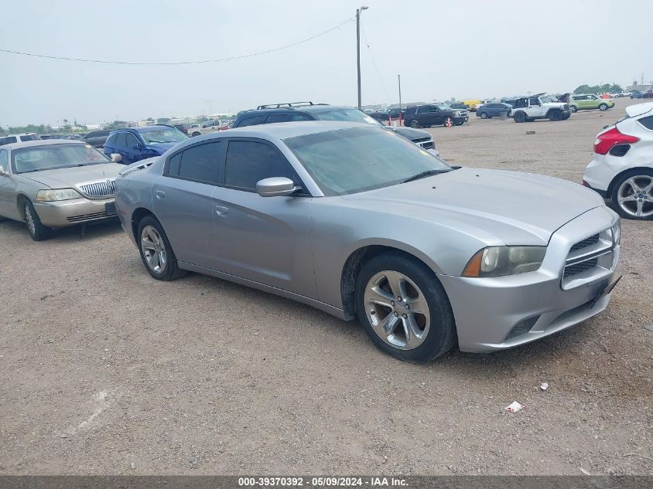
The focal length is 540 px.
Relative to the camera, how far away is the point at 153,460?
2.88 meters

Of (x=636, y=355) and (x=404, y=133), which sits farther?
(x=404, y=133)

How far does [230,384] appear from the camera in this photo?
142 inches

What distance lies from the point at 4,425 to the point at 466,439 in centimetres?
281

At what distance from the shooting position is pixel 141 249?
6.11m

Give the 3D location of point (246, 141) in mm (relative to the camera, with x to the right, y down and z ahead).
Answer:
(-712, -915, 4782)

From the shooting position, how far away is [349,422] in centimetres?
308

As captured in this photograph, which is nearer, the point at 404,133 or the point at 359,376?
the point at 359,376

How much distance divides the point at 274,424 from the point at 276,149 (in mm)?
2272

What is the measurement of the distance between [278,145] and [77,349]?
2334mm

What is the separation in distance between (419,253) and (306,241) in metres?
1.01

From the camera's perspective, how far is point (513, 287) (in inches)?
121

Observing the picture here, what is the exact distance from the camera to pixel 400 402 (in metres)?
3.21

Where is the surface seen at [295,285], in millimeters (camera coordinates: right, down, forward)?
(-247, 323, 4238)

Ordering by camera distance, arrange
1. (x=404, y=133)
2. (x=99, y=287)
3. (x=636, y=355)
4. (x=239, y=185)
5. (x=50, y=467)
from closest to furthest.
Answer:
1. (x=50, y=467)
2. (x=636, y=355)
3. (x=239, y=185)
4. (x=99, y=287)
5. (x=404, y=133)

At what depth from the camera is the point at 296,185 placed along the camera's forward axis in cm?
418

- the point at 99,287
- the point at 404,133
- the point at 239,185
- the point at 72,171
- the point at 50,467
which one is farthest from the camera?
the point at 404,133

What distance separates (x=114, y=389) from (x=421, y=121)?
38453 mm

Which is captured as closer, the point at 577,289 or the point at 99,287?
the point at 577,289

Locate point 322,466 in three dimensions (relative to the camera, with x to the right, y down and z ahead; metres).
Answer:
(-0.02, 1.13, 2.73)

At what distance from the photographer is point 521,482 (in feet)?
8.17

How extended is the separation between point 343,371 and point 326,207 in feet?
3.87

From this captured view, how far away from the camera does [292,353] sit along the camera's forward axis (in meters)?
3.97
